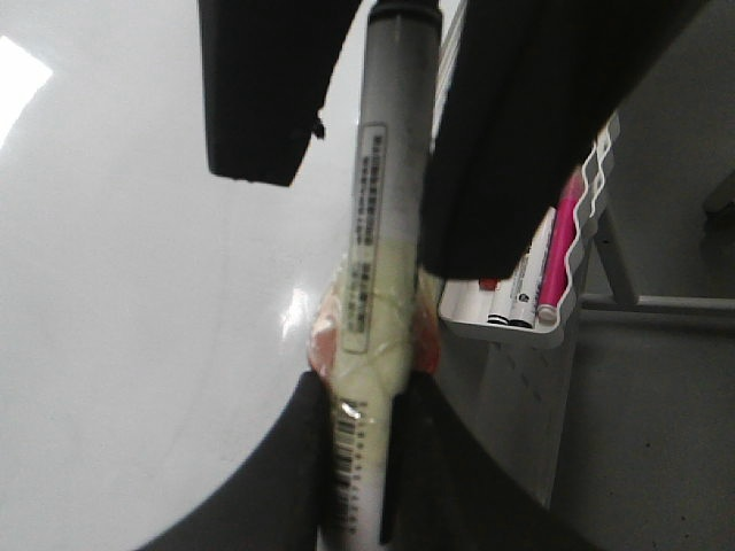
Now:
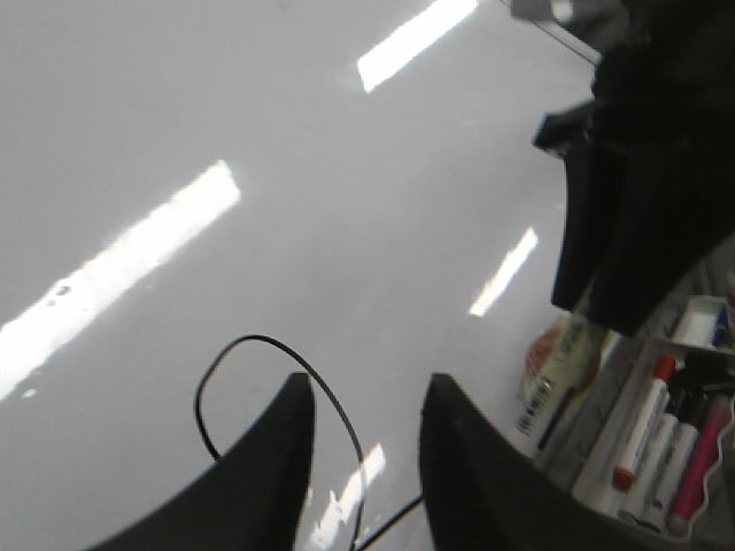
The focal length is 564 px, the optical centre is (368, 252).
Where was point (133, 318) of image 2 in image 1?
out of view
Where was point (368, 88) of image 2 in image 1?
out of view
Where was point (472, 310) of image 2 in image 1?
hidden
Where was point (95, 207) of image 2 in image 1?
out of view
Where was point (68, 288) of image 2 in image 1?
out of view
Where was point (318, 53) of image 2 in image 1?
out of view
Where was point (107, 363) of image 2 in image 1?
out of view
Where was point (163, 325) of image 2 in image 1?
out of view
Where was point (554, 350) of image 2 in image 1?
moved
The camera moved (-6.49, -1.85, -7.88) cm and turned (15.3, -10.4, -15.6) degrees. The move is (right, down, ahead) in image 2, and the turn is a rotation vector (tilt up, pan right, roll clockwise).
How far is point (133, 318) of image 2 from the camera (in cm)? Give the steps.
Match in image 1: out of view, so can't triangulate
Estimated depth ~ 29.4 cm
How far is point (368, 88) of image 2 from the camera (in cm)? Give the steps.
Match in image 1: out of view, so can't triangulate
Estimated depth ~ 43.0 cm
